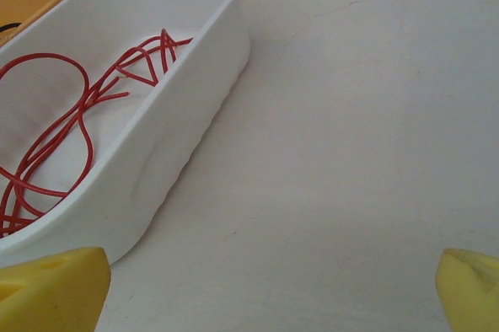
Need the left-right offset of the white tray located at <147, 134> wrt the fingertips. [centimetres] A rough figure will do. -> 6 cm to the left
how far left right up down to get on the orange tray located at <25, 2>
[centimetres] A rough figure will do. -> 25 cm to the left, 5 cm up
Report the distance the orange tray located at <25, 2> lies ahead of the fingertips along the gripper's heading. [centimetres] A rough figure will do. -> 30 cm
